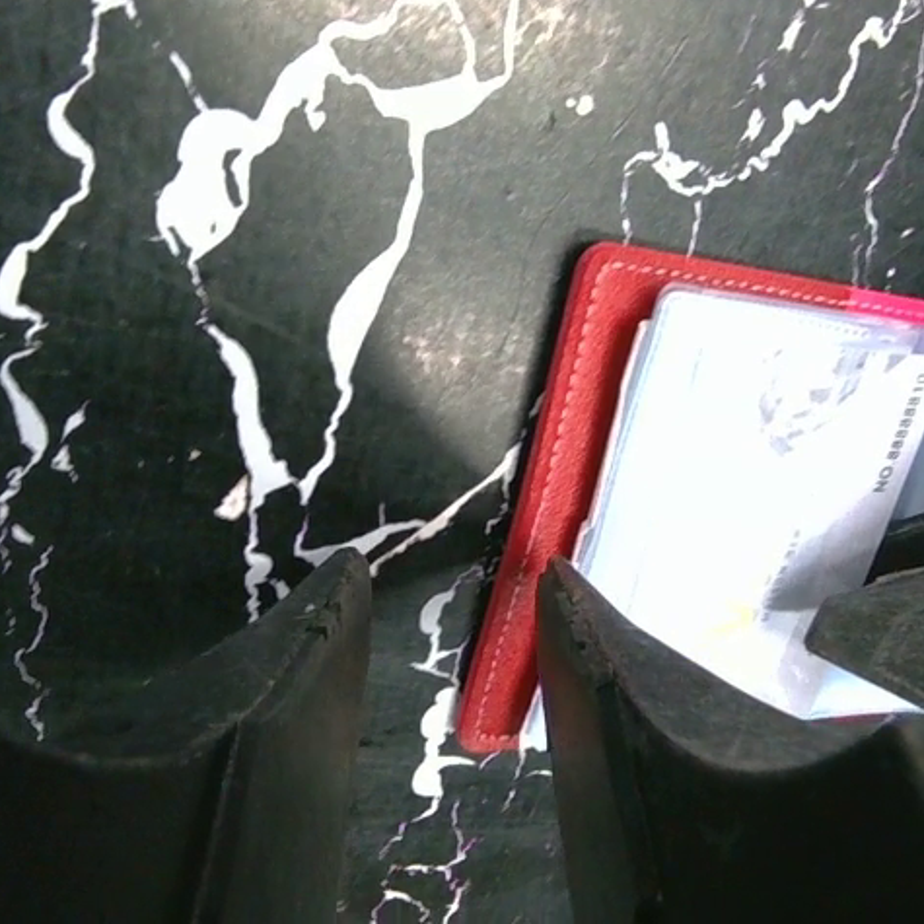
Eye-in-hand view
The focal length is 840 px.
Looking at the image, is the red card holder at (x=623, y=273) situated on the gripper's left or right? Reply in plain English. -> In the photo, the red card holder is found to the right of the gripper.
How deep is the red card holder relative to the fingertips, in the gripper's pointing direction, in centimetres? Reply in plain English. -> The red card holder lies ahead of the gripper tips, along the gripper axis, by 3.1cm.
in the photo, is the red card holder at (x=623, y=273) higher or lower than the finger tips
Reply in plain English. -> In the photo, the red card holder at (x=623, y=273) appears higher than the finger tips.
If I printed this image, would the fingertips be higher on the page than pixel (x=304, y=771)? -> Yes.
